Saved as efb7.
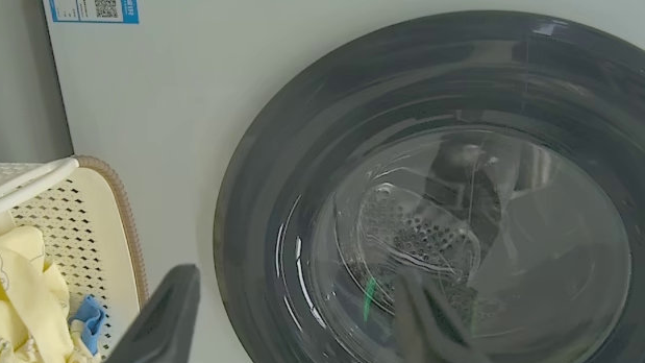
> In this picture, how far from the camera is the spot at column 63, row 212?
505 millimetres
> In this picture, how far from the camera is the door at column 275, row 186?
492 millimetres
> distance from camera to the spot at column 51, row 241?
524 millimetres
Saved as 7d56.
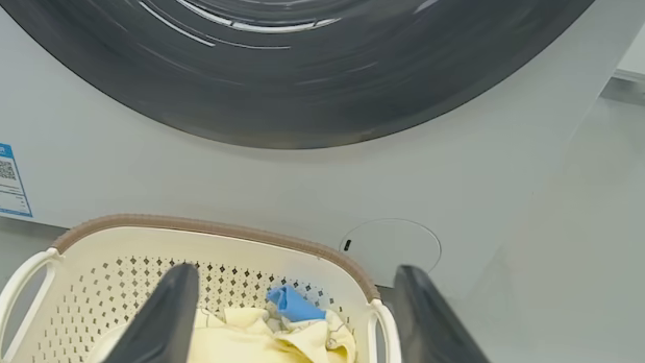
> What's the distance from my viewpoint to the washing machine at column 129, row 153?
498 millimetres
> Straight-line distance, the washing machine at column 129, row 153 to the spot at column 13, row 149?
124 millimetres
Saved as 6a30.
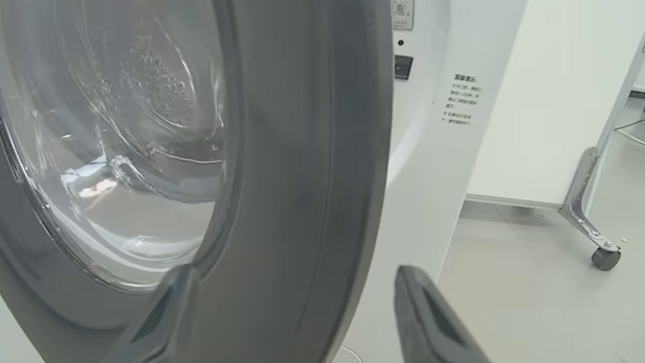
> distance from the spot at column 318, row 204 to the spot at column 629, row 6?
1224 millimetres
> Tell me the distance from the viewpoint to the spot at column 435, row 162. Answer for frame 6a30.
523 millimetres
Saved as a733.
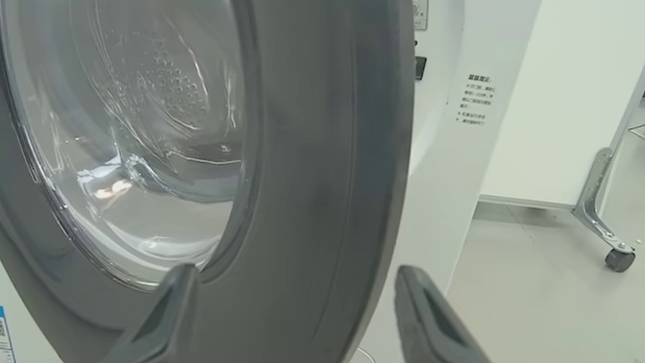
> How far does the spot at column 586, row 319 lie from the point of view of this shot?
1003 millimetres
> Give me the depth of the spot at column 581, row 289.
1103 millimetres
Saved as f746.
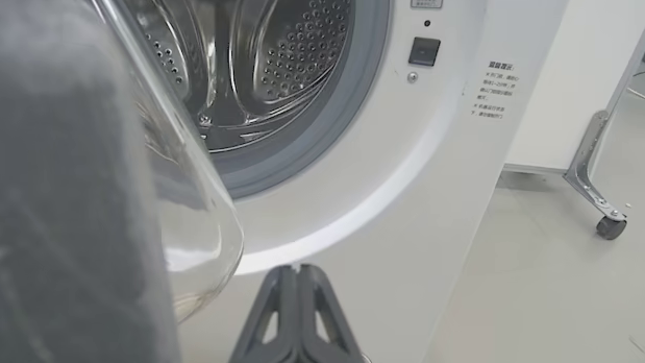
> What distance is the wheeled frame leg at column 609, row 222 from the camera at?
1171 millimetres
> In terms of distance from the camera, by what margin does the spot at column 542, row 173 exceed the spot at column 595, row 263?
332 millimetres
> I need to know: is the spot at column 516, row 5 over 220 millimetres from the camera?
Yes
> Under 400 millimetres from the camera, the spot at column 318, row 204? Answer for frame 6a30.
Yes
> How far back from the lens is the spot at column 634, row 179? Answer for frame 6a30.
1850 millimetres
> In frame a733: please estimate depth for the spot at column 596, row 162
1291 millimetres
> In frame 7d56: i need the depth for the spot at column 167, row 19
387 millimetres
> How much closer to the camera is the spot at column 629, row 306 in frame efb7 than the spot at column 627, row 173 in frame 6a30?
1408 millimetres
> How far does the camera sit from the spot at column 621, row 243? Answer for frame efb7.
466 millimetres
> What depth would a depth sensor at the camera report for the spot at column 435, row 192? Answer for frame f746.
478 millimetres
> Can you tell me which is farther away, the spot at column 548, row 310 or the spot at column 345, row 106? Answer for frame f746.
The spot at column 548, row 310
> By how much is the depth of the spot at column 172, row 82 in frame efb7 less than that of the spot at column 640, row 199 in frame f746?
882 millimetres
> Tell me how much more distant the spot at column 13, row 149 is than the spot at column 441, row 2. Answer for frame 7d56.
139 millimetres
